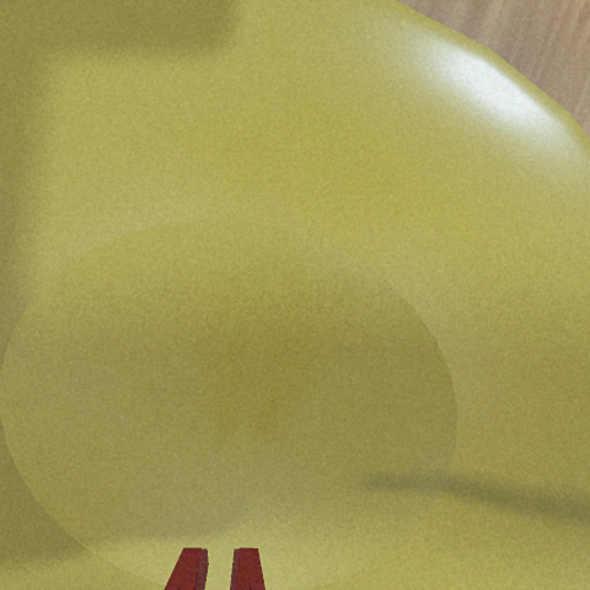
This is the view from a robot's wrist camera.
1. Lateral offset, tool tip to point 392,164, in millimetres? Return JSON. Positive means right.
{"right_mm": 39}
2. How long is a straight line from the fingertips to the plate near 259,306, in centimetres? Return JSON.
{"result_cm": 6.6}
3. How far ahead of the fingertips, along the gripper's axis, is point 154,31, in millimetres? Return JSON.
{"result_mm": 19}
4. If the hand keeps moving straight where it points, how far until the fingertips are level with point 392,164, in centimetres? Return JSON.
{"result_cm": 2.0}
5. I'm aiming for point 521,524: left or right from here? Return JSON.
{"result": "right"}
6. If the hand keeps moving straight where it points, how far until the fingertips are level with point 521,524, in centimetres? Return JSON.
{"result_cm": 1.5}
